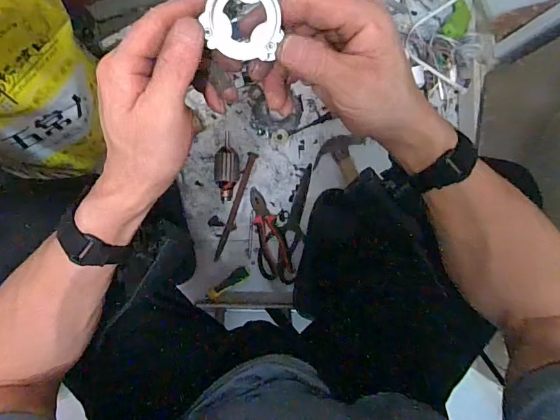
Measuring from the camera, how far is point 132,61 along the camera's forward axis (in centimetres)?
24.0

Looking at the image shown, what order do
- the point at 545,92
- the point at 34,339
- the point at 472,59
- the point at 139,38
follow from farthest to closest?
the point at 472,59
the point at 545,92
the point at 34,339
the point at 139,38

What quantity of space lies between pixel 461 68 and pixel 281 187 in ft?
1.516

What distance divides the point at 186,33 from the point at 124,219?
0.138 m

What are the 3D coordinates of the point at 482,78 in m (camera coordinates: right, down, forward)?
(0.417, -0.273, 0.874)

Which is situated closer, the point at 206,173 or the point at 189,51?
the point at 189,51

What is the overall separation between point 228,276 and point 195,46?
0.704m

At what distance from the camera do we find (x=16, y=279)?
0.318 metres

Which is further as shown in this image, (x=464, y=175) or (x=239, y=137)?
(x=239, y=137)

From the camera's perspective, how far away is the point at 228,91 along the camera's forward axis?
29.4cm

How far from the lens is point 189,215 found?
2.924 ft

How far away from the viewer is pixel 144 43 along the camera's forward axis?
241 millimetres

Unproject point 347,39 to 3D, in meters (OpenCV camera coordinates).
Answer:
(0.044, -0.112, 0.272)

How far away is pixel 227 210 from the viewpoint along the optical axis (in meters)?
0.883

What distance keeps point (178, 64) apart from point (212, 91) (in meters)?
0.059

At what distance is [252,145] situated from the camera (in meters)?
0.902

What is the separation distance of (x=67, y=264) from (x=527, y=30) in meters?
0.889

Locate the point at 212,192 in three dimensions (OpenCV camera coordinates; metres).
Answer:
(-0.152, -0.039, 0.901)

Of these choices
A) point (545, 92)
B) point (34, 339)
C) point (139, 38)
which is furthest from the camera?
point (545, 92)

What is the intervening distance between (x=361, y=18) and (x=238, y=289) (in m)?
0.718

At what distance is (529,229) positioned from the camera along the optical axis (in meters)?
0.350

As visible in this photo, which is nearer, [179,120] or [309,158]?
[179,120]

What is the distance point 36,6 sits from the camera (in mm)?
461
